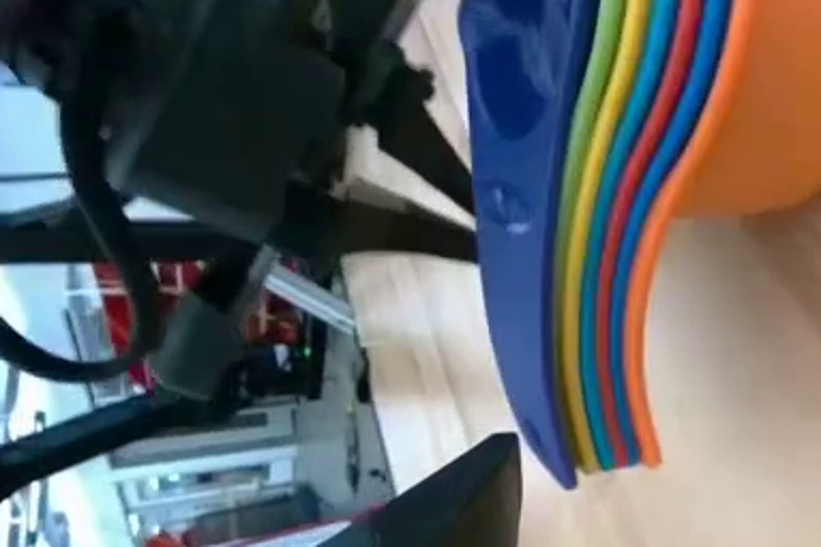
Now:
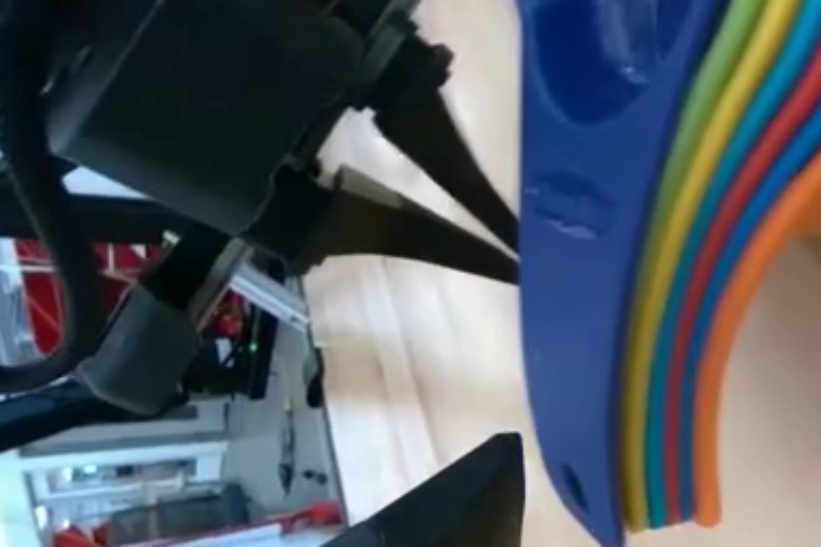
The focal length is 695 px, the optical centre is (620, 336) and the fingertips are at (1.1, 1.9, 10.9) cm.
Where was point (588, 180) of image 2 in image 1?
[514, 186]
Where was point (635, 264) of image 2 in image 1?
[554, 254]
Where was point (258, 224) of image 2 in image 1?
[275, 232]
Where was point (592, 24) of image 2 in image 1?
[522, 57]
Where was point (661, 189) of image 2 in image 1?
[563, 192]
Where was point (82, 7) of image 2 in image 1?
[128, 65]
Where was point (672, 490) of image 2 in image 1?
[615, 436]
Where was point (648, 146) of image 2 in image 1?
[548, 158]
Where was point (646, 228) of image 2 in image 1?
[555, 224]
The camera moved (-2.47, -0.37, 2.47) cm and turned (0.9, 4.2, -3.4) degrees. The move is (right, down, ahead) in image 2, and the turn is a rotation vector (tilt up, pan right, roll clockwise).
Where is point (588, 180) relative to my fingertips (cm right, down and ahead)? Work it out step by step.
Same point in image 1: (514, 186)
Lens distortion: small
Without the rotation = (514, 186) rotated by (-0.9, -4.2, 3.4) degrees = (471, 188)
Parallax in x = 471 − 588 = -117 px
Pixels from centre = 471 − 620 = -149 px
Depth = (focal length × move right − pixels from centre × move ahead) ÷ parallax = (695 × (-2.47) − (-149) × 2.47) ÷ (-117) = (-1716.65 − (-368.03)) ÷ (-117) = -1348.62 ÷ (-117) = 11.5 cm
Right of the camera = (x − centre x) × depth ÷ focal length = (588 − 620) × 11.5 ÷ 695 = -0.5 cm
Down from the camera = (y − centre y) × depth ÷ focal length = (180 − 336) × 11.5 ÷ 695 = -2.6 cm
Offset = (right, down, depth) − fingertips = (-0.5, -2.6, 11.5) − (1.1, 1.9, 10.9) = (-1.6, -4.5, 0.6) cm
Between the fingers? no
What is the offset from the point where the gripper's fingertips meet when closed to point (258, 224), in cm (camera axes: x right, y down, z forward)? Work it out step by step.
Same point in image 1: (275, 232)
Lens distortion: small
Without the rotation = (275, 232) rotated by (-0.9, -4.2, 3.4) degrees = (217, 217)
Parallax in x = 217 − 258 = -41 px
Pixels from centre = 217 − 620 = -403 px
Depth = (focal length × move right − pixels from centre × move ahead) ÷ parallax = (695 × (-2.47) − (-403) × 2.47) ÷ (-41) = (-1716.65 − (-995.41)) ÷ (-41) = -721.24 ÷ (-41) = 17.6 cm
Right of the camera = (x − centre x) × depth ÷ focal length = (258 − 620) × 17.6 ÷ 695 = -9.2 cm
Down from the camera = (y − centre y) × depth ÷ focal length = (224 − 336) × 17.6 ÷ 695 = -2.8 cm
Offset = (right, down, depth) − fingertips = (-9.2, -2.8, 17.6) − (1.1, 1.9, 10.9) = (-10.3, -4.7, 6.7) cm
Between the fingers? no
